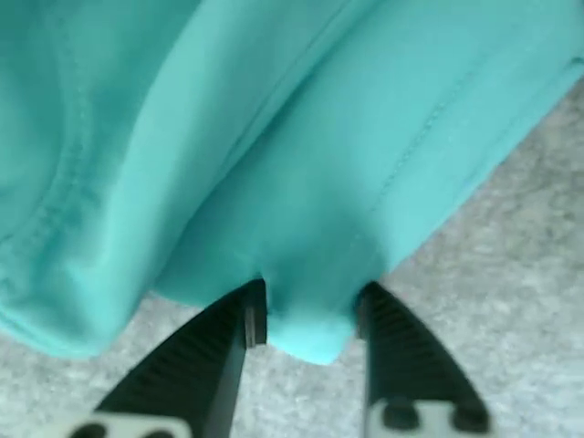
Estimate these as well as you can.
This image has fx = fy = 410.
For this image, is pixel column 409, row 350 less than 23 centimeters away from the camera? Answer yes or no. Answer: Yes.
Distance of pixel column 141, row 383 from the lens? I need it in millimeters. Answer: 89
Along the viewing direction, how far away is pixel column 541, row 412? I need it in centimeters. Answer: 16.4
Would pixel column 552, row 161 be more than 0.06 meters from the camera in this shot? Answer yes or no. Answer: Yes.
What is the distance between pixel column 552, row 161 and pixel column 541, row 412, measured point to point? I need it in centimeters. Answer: 10.4
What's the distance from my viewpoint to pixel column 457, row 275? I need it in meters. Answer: 0.142
